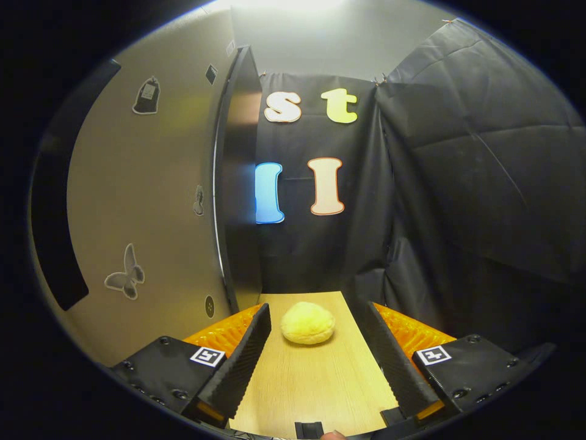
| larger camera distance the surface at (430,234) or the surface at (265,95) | the surface at (265,95) |
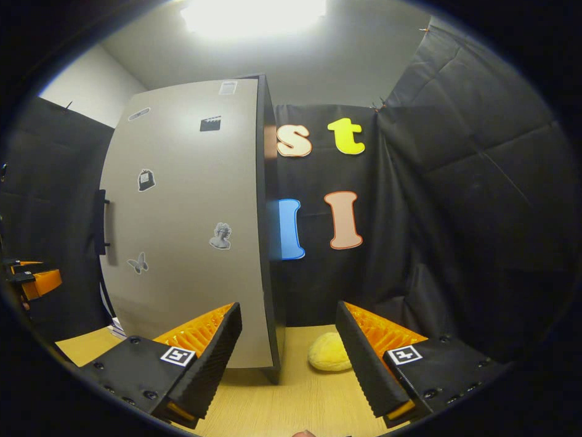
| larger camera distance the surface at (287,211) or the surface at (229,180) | the surface at (287,211) |
